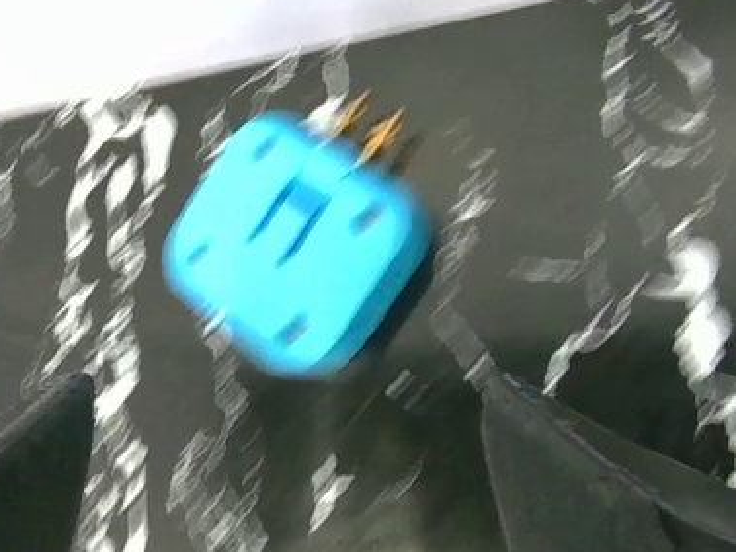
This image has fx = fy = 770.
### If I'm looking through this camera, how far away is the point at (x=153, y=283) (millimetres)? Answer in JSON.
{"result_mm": 243}

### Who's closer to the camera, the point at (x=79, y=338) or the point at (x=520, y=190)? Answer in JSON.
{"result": "point at (x=520, y=190)"}

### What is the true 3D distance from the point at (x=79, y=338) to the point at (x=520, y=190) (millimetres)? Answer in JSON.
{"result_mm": 153}

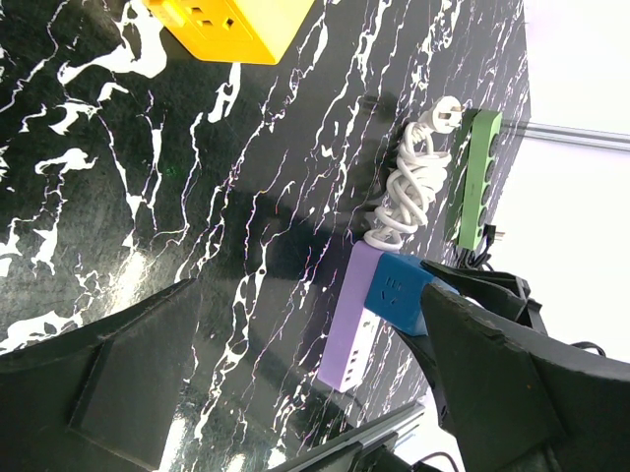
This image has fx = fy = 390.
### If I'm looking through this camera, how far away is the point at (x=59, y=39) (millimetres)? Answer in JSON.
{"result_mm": 146}

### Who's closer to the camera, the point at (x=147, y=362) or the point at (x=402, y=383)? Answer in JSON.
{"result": "point at (x=147, y=362)"}

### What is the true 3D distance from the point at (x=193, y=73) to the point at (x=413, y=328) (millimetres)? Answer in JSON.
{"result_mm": 264}

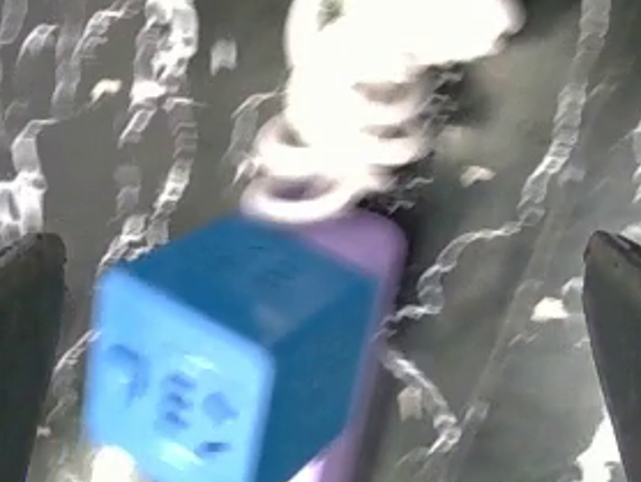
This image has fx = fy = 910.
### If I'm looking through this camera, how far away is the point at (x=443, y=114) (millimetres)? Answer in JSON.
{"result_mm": 288}

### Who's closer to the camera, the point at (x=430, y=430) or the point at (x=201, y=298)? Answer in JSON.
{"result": "point at (x=201, y=298)"}

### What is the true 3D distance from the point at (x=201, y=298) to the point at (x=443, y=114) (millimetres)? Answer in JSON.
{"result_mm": 101}

